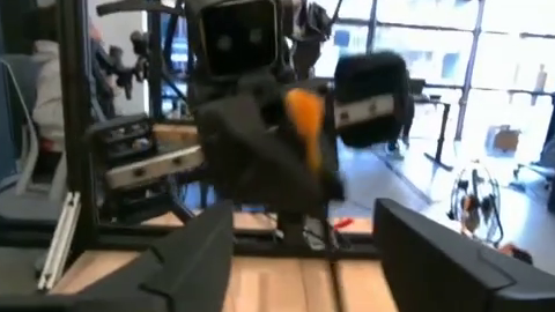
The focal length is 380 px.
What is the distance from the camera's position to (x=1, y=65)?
2878 millimetres

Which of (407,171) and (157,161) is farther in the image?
(407,171)

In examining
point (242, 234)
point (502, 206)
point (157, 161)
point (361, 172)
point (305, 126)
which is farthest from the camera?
point (361, 172)

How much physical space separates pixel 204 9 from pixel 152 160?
8.3 cm

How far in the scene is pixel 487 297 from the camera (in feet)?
0.198

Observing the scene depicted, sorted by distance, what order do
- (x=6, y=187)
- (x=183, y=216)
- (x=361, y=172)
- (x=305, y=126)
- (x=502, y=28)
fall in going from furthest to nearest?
(x=502, y=28), (x=361, y=172), (x=6, y=187), (x=183, y=216), (x=305, y=126)

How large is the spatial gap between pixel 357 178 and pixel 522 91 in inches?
94.20

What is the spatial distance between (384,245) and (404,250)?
1.1cm

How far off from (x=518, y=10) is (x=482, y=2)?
16.83 inches

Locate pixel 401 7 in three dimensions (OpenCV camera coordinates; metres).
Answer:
(1.420, -1.697, 4.270)

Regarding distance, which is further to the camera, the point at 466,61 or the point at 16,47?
the point at 466,61

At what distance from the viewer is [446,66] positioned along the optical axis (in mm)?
4442

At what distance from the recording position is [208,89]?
0.719 ft

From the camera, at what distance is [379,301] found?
56.7 cm

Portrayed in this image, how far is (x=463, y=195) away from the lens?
261.0cm

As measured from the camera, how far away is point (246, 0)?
0.195 m

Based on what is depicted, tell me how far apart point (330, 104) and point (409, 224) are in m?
0.130

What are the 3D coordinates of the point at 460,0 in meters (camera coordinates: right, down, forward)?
(2.089, -1.771, 4.246)

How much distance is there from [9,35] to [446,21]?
4402 mm

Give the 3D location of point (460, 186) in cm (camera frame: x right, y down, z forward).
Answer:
(131.3, 21.9, 268.9)

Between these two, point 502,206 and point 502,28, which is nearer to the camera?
point 502,206

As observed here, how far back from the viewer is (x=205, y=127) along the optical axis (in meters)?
0.182

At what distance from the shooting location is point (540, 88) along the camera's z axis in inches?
173.22
